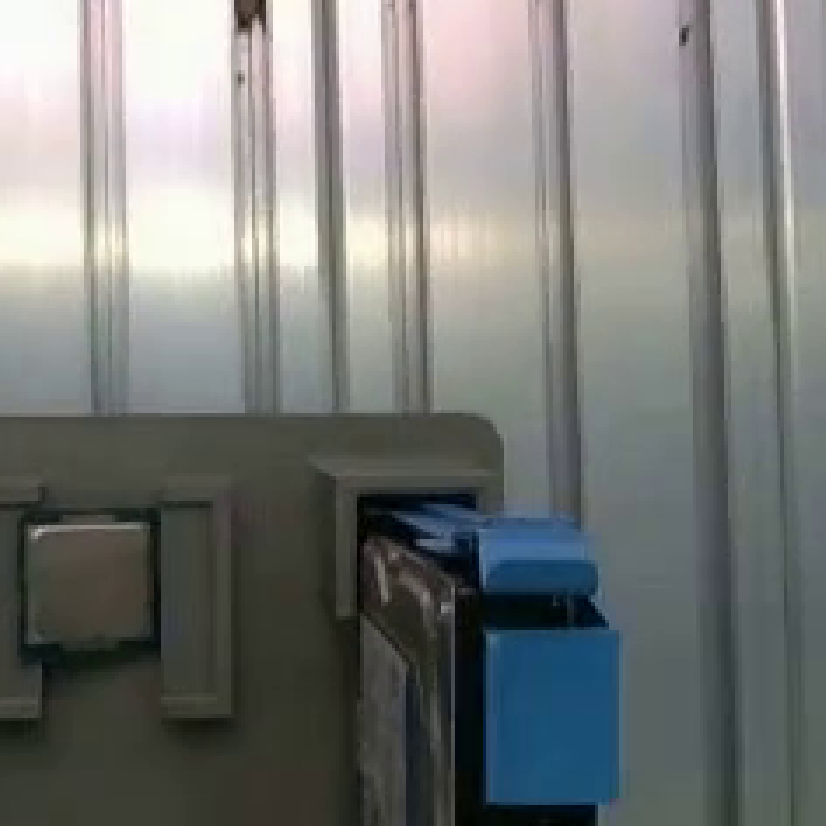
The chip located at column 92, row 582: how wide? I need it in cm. approx. 3.3 cm
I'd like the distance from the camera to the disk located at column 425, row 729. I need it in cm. approx. 23.0 cm
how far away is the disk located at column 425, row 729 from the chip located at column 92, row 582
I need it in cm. approx. 13.6 cm
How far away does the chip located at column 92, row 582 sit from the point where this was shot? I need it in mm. approx. 347 mm
